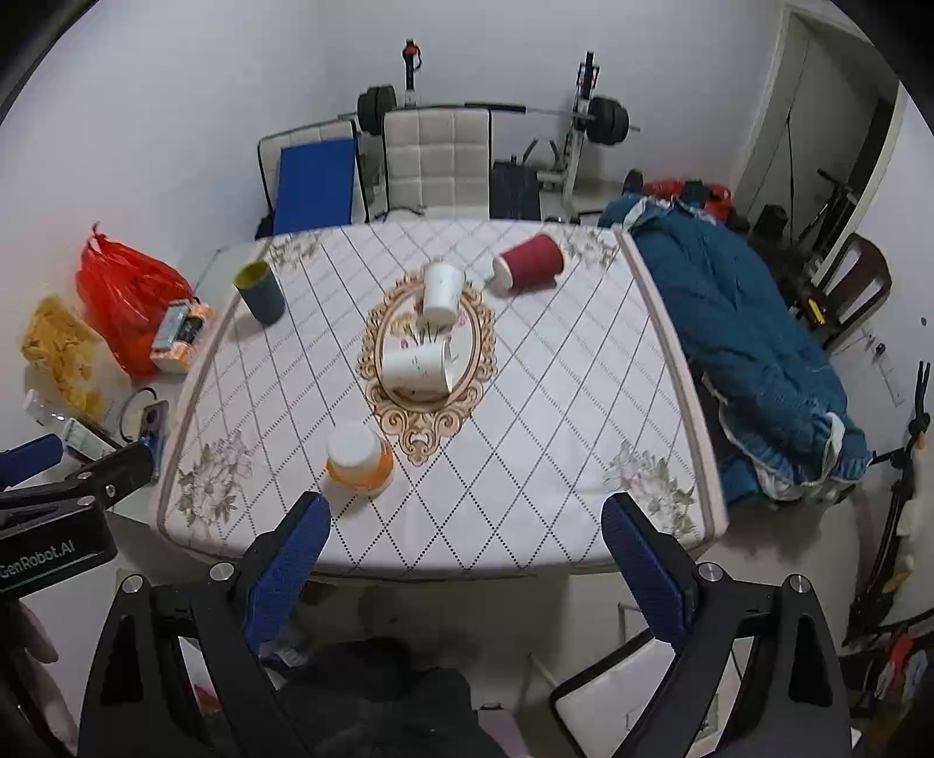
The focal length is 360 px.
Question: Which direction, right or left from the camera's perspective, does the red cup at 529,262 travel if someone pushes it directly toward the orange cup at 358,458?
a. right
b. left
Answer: b

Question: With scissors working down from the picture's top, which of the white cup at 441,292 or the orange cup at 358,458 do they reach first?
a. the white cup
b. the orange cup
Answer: a

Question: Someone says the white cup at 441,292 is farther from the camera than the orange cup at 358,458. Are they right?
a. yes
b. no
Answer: a

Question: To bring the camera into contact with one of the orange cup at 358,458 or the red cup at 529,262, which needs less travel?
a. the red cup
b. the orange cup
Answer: b

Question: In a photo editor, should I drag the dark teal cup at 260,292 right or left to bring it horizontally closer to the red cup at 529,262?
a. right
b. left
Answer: a

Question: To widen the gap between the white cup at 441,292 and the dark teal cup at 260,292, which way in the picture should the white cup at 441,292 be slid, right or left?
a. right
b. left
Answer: a

